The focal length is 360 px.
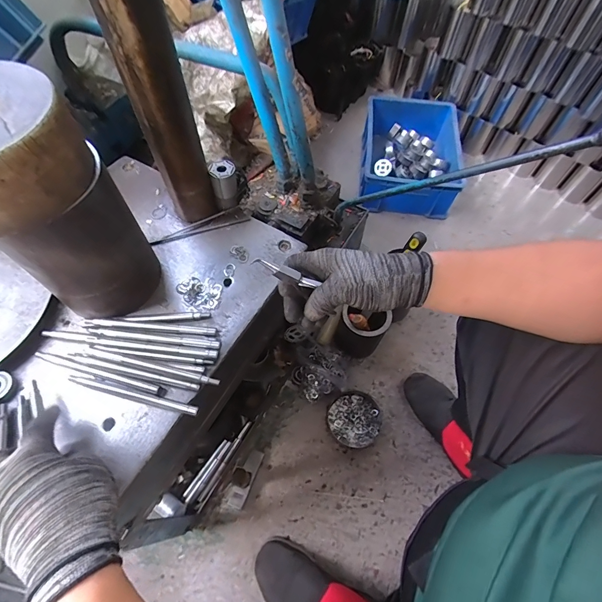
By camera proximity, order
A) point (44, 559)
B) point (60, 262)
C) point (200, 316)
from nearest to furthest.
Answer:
point (44, 559)
point (60, 262)
point (200, 316)

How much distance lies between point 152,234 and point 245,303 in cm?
19.1

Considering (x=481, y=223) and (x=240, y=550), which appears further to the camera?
(x=481, y=223)

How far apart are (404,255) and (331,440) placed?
57.1 cm

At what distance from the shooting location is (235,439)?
29.13 inches

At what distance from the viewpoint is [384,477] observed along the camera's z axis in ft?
2.567

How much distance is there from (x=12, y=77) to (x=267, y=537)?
0.813 metres

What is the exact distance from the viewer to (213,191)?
1.749 feet

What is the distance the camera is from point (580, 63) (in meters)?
0.936

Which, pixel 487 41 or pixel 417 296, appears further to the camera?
pixel 487 41

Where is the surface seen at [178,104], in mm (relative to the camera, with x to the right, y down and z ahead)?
(-143, -229, 416)

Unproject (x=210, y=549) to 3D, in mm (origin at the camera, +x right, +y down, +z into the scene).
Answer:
(-182, 497, 714)

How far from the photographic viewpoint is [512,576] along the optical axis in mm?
289

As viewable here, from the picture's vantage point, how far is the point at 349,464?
31.25 inches

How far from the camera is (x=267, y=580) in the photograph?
66.0 cm

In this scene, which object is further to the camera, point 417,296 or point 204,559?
point 204,559

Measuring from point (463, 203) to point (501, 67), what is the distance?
1.677 ft

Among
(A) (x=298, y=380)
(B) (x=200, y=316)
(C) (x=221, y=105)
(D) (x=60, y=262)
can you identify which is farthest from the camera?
(A) (x=298, y=380)

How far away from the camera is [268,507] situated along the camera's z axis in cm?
75.2

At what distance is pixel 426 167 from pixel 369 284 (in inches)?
35.23

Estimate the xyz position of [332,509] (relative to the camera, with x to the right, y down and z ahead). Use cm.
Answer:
(6.7, 44.1, 75.2)

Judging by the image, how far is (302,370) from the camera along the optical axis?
0.861 meters

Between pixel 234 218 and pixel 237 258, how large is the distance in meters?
0.079
